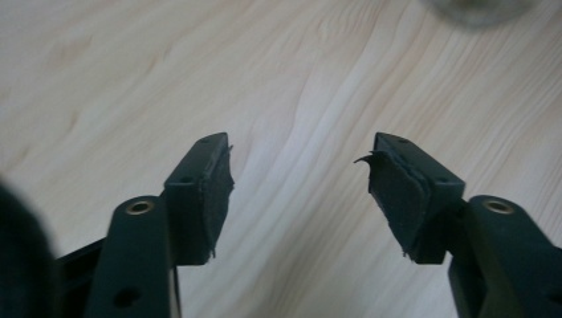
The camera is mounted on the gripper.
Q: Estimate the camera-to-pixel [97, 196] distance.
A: 15.3 centimeters or so.
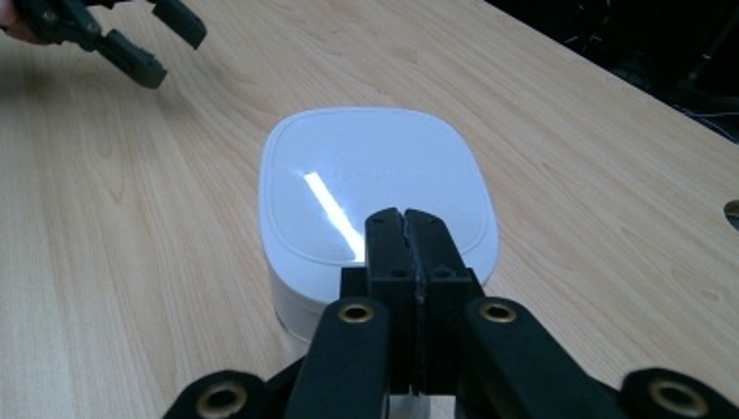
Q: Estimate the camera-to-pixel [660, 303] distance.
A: 25.5 centimeters or so.
